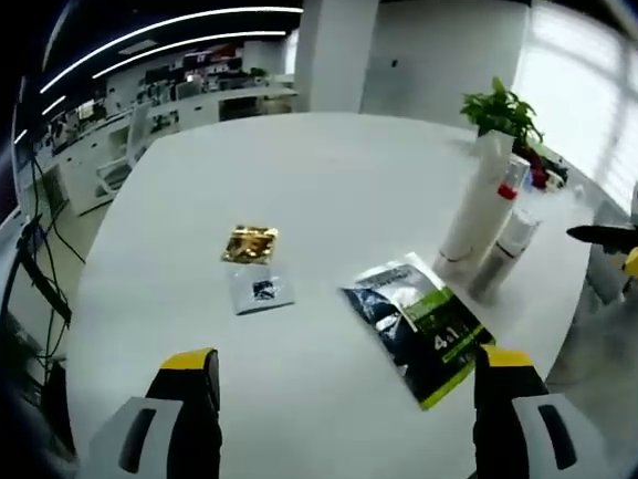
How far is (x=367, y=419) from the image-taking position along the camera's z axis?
142 millimetres

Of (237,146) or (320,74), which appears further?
(320,74)

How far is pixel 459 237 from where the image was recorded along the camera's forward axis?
0.723 ft

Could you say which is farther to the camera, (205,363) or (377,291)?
(377,291)

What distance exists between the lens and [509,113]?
0.634m

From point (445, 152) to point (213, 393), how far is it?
89.0cm

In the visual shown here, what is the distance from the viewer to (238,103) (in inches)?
105.74

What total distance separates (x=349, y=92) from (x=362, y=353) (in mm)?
3030

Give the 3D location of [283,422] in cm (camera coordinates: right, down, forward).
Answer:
(-3.2, 14.0, 14.0)

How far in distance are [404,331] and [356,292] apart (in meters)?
0.064

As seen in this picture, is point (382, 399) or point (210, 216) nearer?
point (382, 399)

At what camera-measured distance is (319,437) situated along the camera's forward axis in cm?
13.2

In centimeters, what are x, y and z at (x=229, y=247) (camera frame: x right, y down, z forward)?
(-11.5, 0.9, 28.6)

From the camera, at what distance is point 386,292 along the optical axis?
23.9 centimetres

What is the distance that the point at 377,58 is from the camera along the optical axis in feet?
8.358

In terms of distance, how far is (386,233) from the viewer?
0.322 m

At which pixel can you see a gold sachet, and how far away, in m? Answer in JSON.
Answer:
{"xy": [249, 245], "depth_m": 0.291}

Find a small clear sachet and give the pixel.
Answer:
(259,290)

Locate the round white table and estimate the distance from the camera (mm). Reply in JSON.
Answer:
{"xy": [185, 189], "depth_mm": 401}

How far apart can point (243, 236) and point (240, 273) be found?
0.215 feet
